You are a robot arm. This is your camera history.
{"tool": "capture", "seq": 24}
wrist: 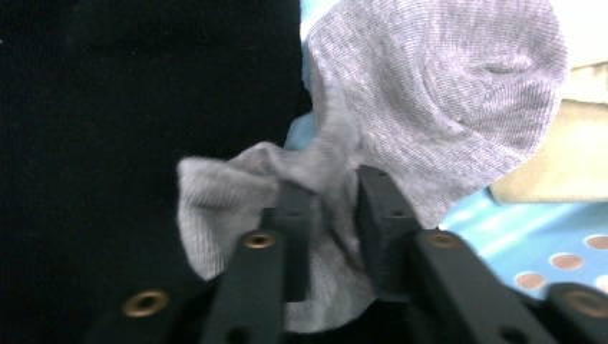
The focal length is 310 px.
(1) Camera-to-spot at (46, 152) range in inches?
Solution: Around 3.4 inches.
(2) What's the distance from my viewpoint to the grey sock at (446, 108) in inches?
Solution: Around 3.4 inches.
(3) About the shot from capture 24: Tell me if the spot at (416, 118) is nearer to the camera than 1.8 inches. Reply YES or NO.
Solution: NO.
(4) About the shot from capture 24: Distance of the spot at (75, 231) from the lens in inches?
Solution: Around 3.6 inches.
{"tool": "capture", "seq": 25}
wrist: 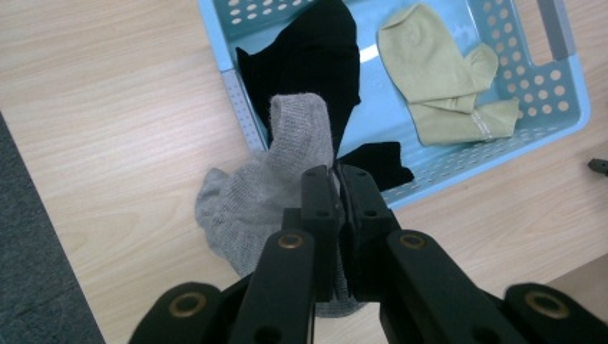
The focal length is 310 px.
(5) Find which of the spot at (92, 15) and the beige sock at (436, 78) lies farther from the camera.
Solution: The beige sock at (436, 78).
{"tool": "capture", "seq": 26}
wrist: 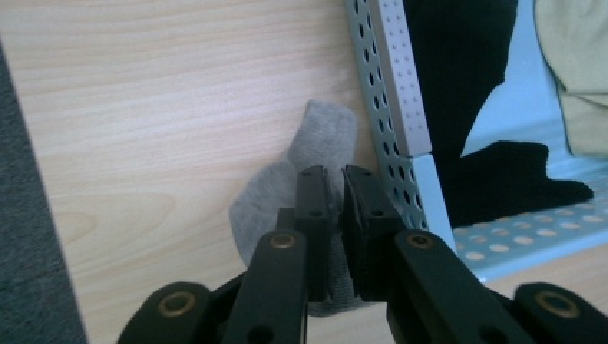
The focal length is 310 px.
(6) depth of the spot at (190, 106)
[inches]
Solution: Around 7.8 inches.
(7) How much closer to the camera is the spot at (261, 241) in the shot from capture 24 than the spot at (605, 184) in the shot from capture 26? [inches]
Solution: 5.7 inches.
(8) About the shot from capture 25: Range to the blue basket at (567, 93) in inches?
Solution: Around 11.1 inches.
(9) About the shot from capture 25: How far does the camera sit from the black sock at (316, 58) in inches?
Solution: Around 11.7 inches.
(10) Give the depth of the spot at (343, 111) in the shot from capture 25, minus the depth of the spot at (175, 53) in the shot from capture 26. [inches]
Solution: 4.8 inches.
